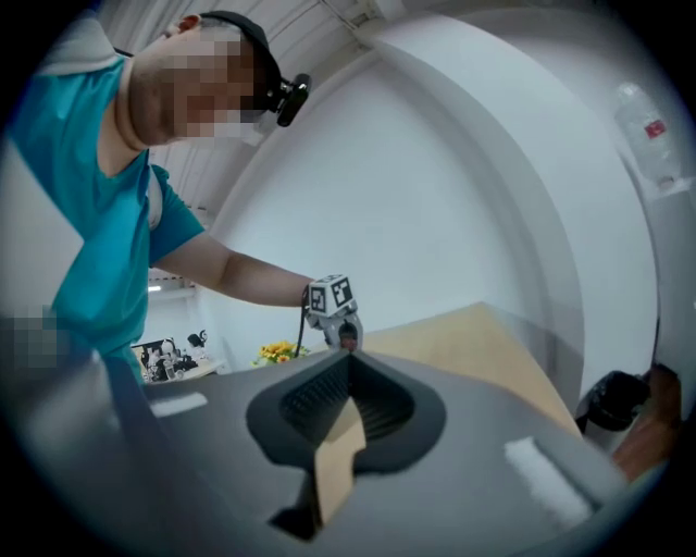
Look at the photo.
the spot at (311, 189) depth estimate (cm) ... 106.4
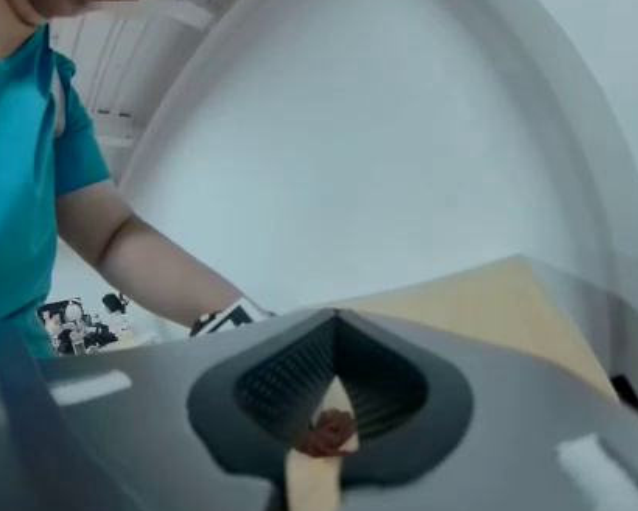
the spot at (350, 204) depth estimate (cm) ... 92.9
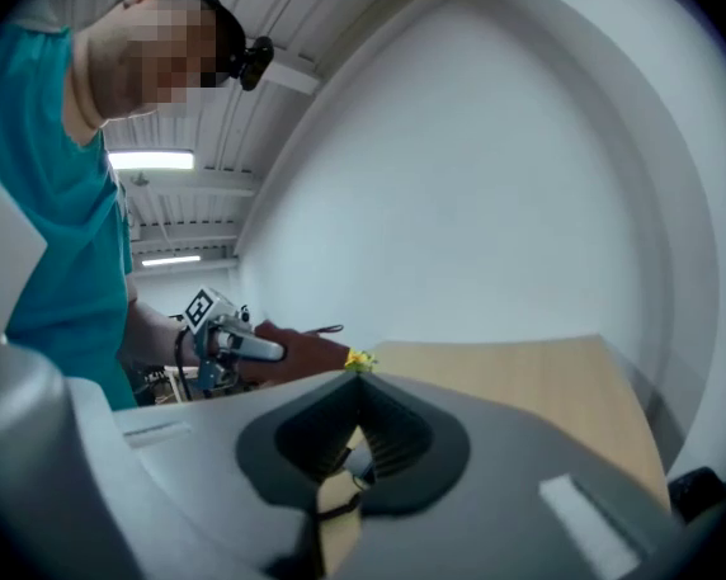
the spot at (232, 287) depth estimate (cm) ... 438.1
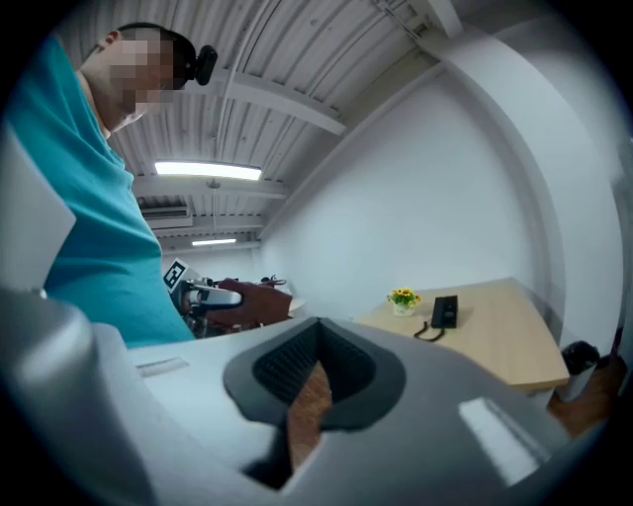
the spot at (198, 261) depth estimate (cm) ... 415.8
